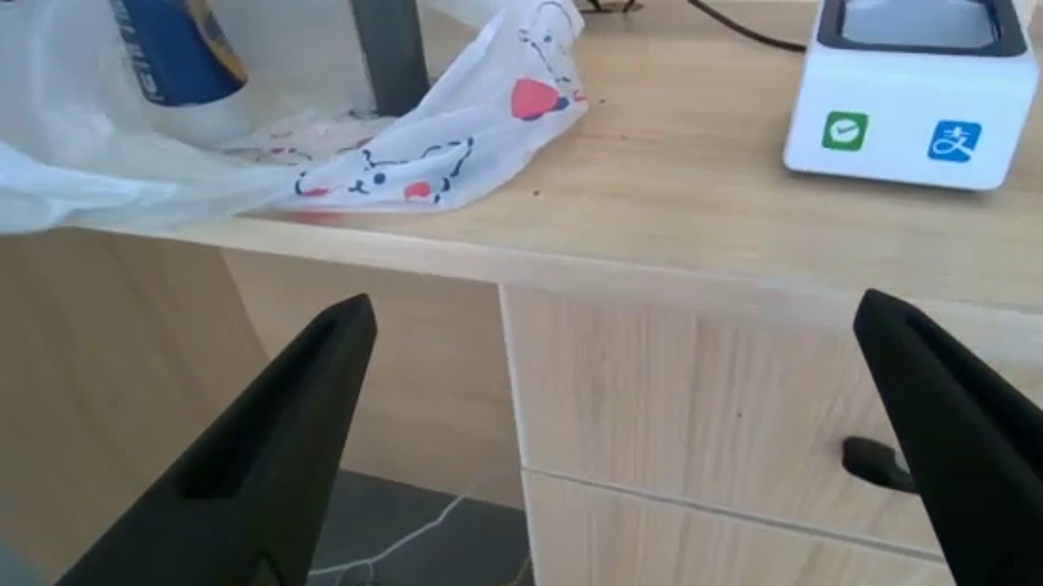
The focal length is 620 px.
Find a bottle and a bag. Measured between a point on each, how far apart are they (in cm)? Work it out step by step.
Bottle: pixel (186, 63), depth ≈ 31.7 cm
Bag: pixel (190, 183), depth ≈ 23.7 cm
Difference in the image plane ≈ 9.7 cm
Depth difference = 31.7 − 23.7 = 8.0 cm
Straight-line distance = √(difference in the image plane² + depth difference²) = √(9.7² + 8.0²) = 12.6 cm
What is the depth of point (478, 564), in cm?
115.6
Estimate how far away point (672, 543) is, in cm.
34.6
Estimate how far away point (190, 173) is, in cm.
28.9
